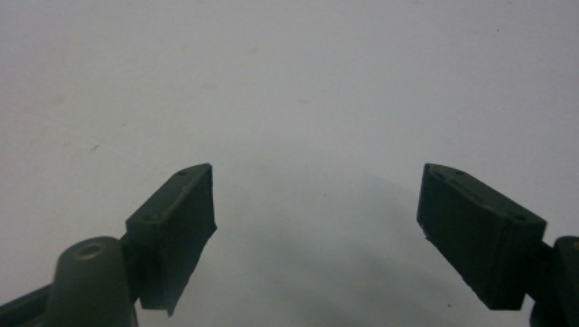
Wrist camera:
[request] What's the distance to the spot at (525, 145) from the camera position in cm? Format: JSON
[reply] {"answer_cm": 16.0}
[request] What's the distance to the spot at (449, 64) from the camera position in cm? Format: JSON
[reply] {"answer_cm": 19.8}
[request] What's the distance to the spot at (265, 47) from the camera position in cm? Format: JSON
[reply] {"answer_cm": 21.2}
[request] What's the distance to the spot at (443, 37) from the camera position in cm? Format: JSON
[reply] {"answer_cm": 21.6}
[request] What's the distance to the spot at (29, 314) from the camera position in cm? Format: JSON
[reply] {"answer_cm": 5.6}
[request] What's the distance to the spot at (568, 156) from the camera position in cm? Format: JSON
[reply] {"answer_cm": 15.6}
[request] How far does the camera sit from the spot at (527, 123) in cm? Format: JSON
[reply] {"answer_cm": 16.9}
